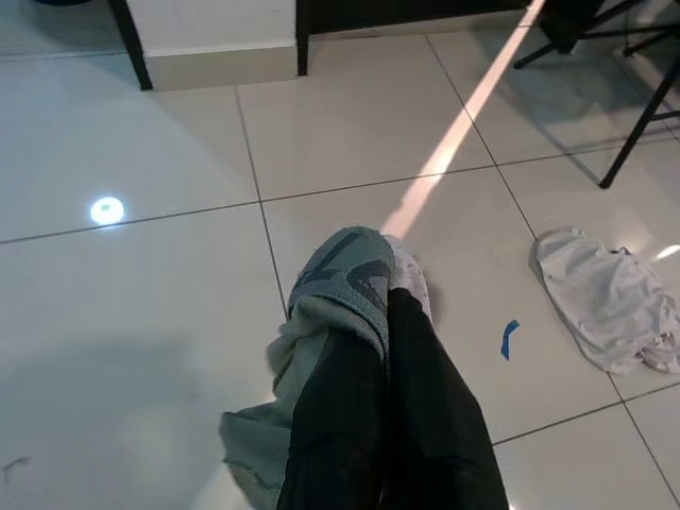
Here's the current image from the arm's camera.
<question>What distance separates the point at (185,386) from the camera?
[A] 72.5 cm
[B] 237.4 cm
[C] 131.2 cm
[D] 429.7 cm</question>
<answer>A</answer>
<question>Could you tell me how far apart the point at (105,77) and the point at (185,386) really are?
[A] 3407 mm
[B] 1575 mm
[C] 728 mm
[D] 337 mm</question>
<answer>C</answer>
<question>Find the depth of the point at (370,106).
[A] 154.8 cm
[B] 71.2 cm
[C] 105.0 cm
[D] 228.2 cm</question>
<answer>C</answer>
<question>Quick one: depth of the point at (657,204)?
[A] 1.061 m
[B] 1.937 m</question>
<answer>A</answer>
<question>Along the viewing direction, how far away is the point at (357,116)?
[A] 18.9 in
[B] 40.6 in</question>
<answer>B</answer>
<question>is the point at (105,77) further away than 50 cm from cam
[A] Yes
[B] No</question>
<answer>A</answer>
